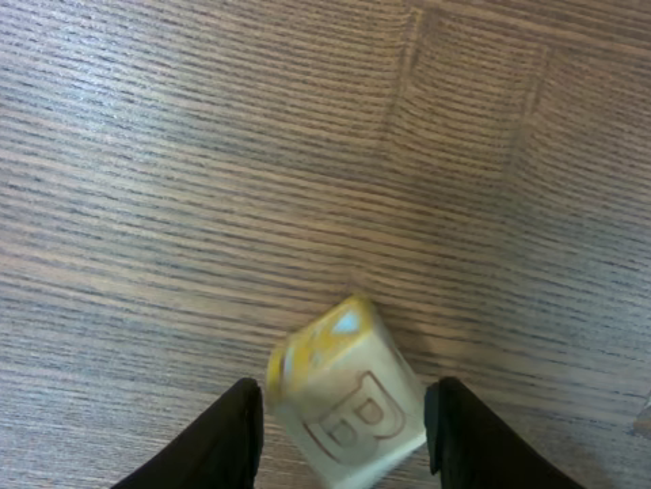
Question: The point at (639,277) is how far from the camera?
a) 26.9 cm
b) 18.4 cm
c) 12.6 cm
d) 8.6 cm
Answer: c) 12.6 cm

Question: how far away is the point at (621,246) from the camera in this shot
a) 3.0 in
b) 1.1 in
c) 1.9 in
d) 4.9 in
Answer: d) 4.9 in

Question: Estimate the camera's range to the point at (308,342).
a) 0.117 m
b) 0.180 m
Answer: a) 0.117 m

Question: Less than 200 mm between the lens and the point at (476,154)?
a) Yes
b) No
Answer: a) Yes

